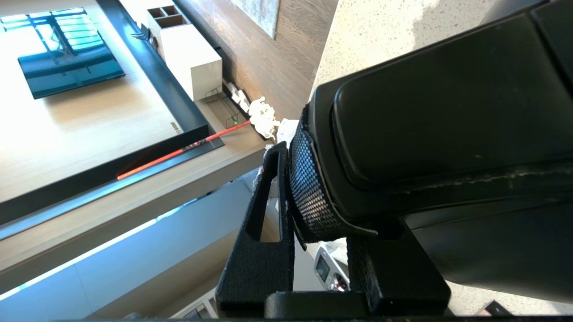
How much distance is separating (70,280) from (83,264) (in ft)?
0.546

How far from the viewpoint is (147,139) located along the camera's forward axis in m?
2.433

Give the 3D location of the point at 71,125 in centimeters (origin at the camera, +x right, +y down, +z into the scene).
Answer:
(-175.7, -31.3, 234.8)

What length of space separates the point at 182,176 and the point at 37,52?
187.5 centimetres

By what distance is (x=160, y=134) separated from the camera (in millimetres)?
2487

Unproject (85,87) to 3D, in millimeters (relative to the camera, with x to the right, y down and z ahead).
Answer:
(-1805, -684, 2586)

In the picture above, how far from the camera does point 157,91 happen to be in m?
2.775

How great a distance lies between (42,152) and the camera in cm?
216.5

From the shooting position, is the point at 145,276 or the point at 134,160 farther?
the point at 145,276

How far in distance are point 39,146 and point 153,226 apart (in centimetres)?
136.3

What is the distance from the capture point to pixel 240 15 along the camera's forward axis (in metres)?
2.284

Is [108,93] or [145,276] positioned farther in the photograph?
[145,276]

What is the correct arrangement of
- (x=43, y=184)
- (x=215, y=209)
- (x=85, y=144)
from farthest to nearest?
(x=215, y=209), (x=85, y=144), (x=43, y=184)

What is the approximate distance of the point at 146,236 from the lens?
314.0 centimetres

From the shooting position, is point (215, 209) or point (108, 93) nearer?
point (108, 93)

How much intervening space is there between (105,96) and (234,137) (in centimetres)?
121.2

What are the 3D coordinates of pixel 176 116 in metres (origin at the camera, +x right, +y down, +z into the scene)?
(-1.010, -0.440, 2.660)

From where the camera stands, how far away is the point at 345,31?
432mm

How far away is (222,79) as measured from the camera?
288.3 centimetres

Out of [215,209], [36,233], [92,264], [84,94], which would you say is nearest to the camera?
[36,233]

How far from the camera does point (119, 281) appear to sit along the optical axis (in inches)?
111.23

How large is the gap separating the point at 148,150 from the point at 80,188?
0.561 metres

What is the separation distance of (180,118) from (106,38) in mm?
1342
